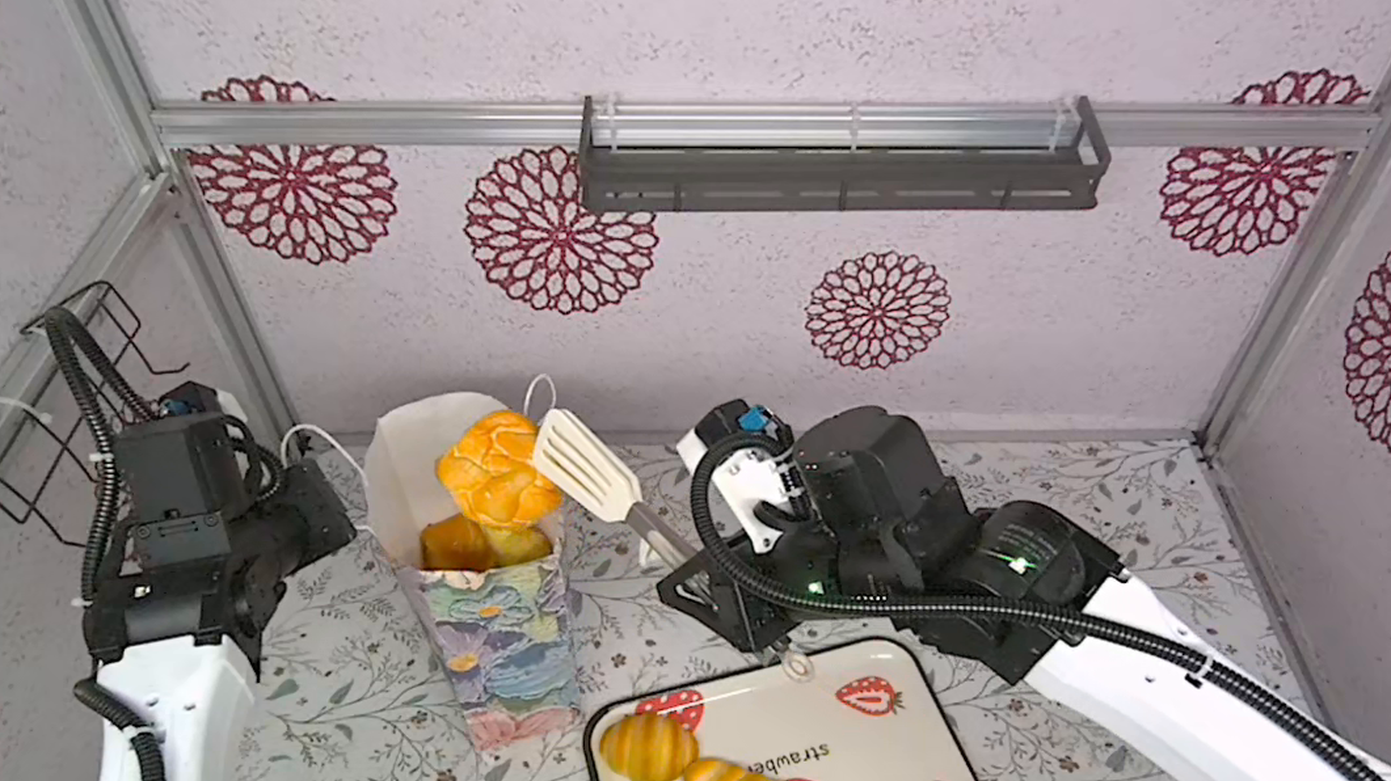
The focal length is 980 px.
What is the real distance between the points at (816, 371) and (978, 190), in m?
0.352
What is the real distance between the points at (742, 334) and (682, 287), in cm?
9.9
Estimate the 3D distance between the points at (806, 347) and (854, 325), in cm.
6.3
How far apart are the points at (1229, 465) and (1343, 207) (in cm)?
36.7
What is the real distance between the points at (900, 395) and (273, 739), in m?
0.829
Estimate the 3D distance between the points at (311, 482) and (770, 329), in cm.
63.2
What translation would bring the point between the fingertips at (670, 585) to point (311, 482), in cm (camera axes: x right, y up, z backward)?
-25.2, 7.2, -0.2
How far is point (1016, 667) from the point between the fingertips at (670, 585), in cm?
26.5
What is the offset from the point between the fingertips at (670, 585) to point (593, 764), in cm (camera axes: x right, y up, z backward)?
-8.6, -18.9, -26.5
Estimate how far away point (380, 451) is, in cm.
89.3
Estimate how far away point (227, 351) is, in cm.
113.2
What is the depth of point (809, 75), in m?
0.929
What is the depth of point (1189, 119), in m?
0.945
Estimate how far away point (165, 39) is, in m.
0.897
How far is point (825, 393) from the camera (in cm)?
124.2
